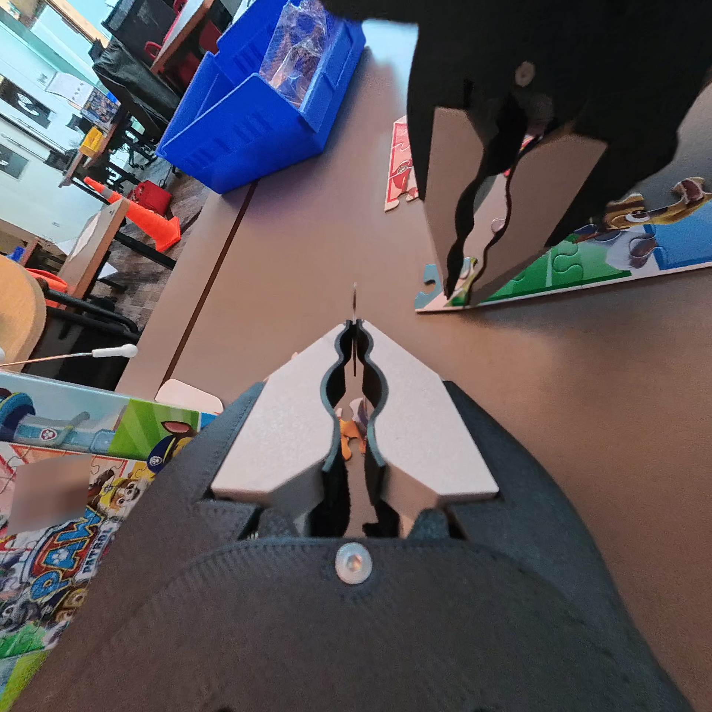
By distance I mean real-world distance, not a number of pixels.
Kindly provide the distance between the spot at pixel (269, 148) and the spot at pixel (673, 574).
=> 50.2 cm
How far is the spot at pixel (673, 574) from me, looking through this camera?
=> 11.4 cm
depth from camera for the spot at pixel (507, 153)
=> 13.3 cm
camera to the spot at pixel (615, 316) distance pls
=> 15.1 cm
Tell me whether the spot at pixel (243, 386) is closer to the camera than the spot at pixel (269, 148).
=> yep
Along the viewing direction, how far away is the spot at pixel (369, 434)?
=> 7.7 cm
